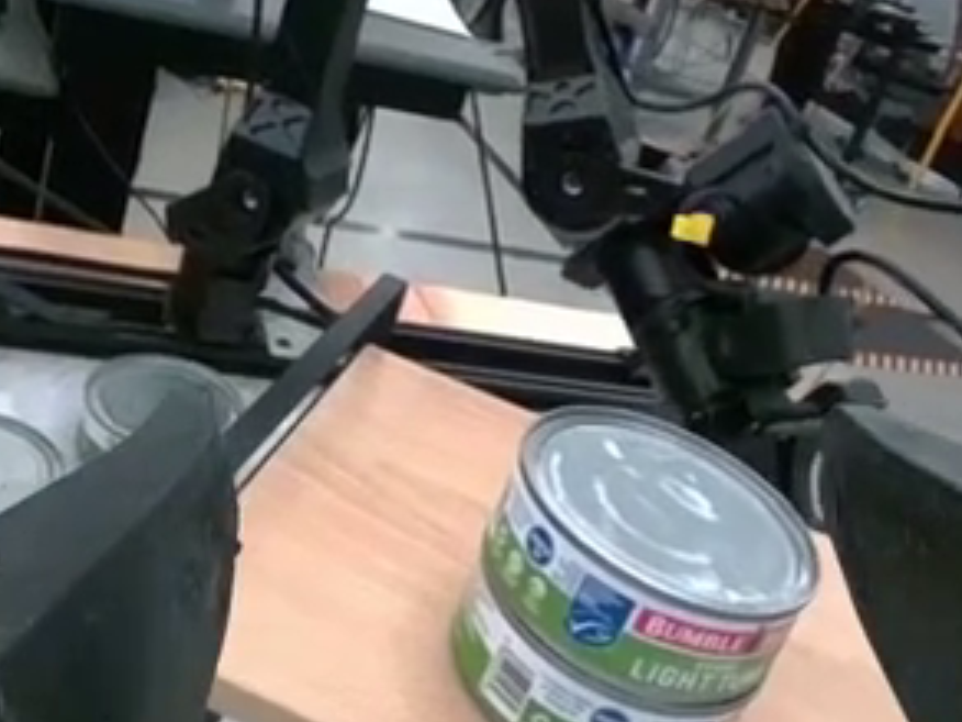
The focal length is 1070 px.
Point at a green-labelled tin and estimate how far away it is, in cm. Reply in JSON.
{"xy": [644, 548], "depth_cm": 24.3}
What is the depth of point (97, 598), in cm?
7.3
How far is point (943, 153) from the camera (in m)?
5.144
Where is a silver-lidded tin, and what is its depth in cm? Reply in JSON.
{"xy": [146, 370], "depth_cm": 60.5}
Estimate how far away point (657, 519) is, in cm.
25.2
